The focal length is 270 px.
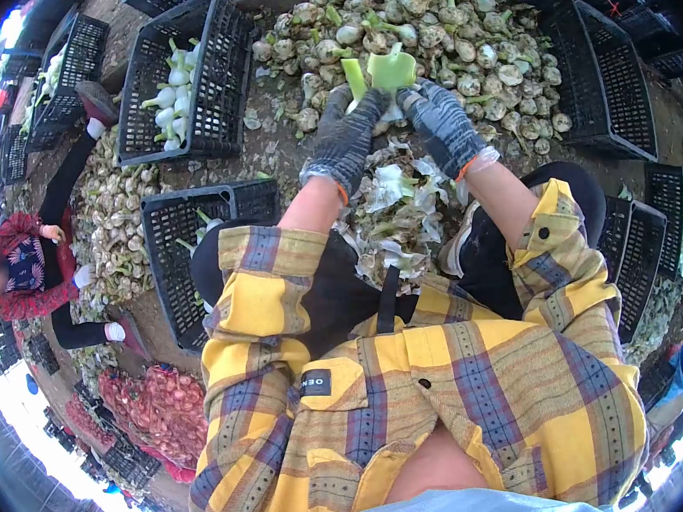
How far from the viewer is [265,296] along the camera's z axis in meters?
0.24

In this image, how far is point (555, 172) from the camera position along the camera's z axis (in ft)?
0.89

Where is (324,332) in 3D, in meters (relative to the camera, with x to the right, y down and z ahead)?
(-0.026, 0.118, 0.400)

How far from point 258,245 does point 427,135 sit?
201 mm

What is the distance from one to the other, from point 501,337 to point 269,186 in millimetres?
571

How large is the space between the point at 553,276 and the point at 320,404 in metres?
0.27

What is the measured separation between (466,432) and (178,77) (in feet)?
3.01

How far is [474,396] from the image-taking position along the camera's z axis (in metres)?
0.19

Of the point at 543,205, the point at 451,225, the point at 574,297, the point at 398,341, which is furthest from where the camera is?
the point at 451,225

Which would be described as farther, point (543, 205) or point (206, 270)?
point (206, 270)

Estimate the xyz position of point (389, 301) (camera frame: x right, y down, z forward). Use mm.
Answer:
(71, 68, 389)

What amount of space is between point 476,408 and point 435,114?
26.8cm

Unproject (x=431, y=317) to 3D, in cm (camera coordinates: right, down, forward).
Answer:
(12.5, 8.6, 34.7)

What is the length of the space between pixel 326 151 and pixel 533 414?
0.31 metres

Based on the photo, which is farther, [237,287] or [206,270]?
[206,270]

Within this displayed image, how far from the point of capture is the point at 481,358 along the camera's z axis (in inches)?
8.54

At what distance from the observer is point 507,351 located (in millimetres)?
199

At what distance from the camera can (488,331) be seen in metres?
0.24

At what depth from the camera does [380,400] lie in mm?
215

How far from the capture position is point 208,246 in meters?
0.29

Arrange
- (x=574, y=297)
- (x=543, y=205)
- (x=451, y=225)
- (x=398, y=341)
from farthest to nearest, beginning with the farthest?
(x=451, y=225), (x=398, y=341), (x=543, y=205), (x=574, y=297)

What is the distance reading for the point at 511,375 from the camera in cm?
17.8

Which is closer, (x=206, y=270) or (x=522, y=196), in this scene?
(x=522, y=196)
